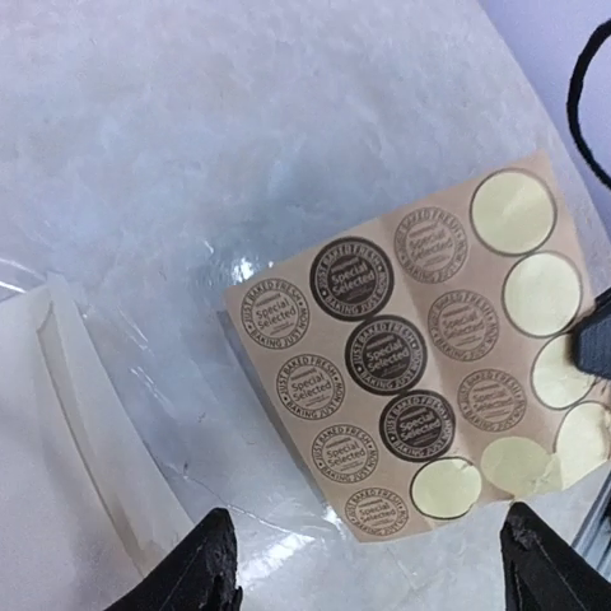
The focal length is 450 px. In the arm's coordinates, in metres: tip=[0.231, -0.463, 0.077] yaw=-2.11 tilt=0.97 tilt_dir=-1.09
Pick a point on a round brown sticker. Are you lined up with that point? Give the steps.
Round brown sticker: at (430, 245)
Where the gripper would land, going straight down: (239, 498)
Gap right in the picture: about 0.028 m
Gap up in the picture: about 0.078 m
Picture right, in the arm's axes = (cos(yaw), sin(yaw)) = (cos(-2.11), sin(-2.11)) = (-0.513, -0.858)
Picture up, in the arm's axes = (-sin(yaw), cos(yaw)) = (0.858, -0.513)
Move = gap right * picture right + gap up * picture up = 0.028 * (-0.513, -0.858) + 0.078 * (0.858, -0.513) = (0.053, -0.064) m
New position = tip + move = (0.231, -0.463) + (0.053, -0.064) = (0.284, -0.527) m
Length of the move = sqrt(0.053^2 + (-0.064)^2) = 0.083 m
Lined up (within 0.02 m)? 0.083 >= 0.02, so no
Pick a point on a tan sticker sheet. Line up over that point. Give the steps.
Tan sticker sheet: at (405, 344)
Where the gripper would land, going straight down: (239, 498)
Gap right in the picture: about 0.031 m
Gap up in the picture: about 0.052 m
Picture right, in the arm's axes = (cos(yaw), sin(yaw)) = (cos(-2.11), sin(-2.11)) = (-0.513, -0.858)
Picture up, in the arm's axes = (-sin(yaw), cos(yaw)) = (0.858, -0.513)
Move = gap right * picture right + gap up * picture up = 0.031 * (-0.513, -0.858) + 0.052 * (0.858, -0.513) = (0.029, -0.053) m
New position = tip + move = (0.231, -0.463) + (0.029, -0.053) = (0.260, -0.516) m
Length of the move = sqrt(0.029^2 + (-0.053)^2) = 0.060 m
Lined up to begin with (within 0.02 m)? 0.060 >= 0.02, so no
